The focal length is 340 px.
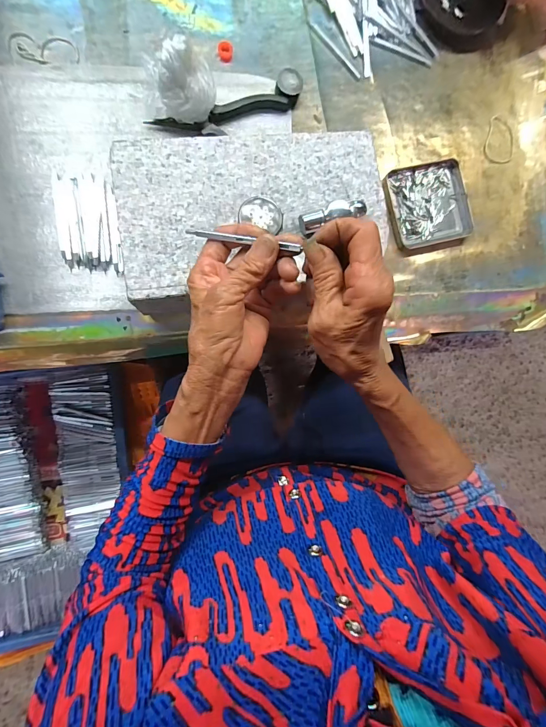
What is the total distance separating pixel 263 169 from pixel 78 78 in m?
0.244

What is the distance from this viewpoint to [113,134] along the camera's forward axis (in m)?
0.367

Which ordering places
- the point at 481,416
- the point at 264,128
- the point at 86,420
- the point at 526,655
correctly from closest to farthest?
the point at 526,655 → the point at 264,128 → the point at 86,420 → the point at 481,416

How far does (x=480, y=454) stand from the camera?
39.44 inches

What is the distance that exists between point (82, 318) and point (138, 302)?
74 mm

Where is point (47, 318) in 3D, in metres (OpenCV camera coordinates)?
(-0.237, -0.047, 0.355)

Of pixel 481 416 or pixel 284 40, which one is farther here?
pixel 481 416

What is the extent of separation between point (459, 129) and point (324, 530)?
502 millimetres

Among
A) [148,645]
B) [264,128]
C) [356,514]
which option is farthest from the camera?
[264,128]

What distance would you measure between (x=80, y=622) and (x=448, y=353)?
1031 mm

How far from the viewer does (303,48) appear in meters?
0.403

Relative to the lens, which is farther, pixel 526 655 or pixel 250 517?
pixel 250 517

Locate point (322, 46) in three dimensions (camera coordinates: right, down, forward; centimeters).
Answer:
(6.0, -38.4, 40.6)

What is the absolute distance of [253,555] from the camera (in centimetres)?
26.6

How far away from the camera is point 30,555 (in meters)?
0.568

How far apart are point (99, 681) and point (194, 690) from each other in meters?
0.062

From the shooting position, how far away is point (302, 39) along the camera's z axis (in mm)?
404

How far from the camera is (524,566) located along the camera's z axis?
24.4 centimetres

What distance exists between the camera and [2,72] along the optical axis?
0.353 metres

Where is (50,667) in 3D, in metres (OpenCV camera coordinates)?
(-0.145, 0.198, 0.218)

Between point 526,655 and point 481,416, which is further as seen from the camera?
point 481,416

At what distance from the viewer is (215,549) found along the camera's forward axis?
28.0 centimetres

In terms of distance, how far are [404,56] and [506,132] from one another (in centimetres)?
16.4
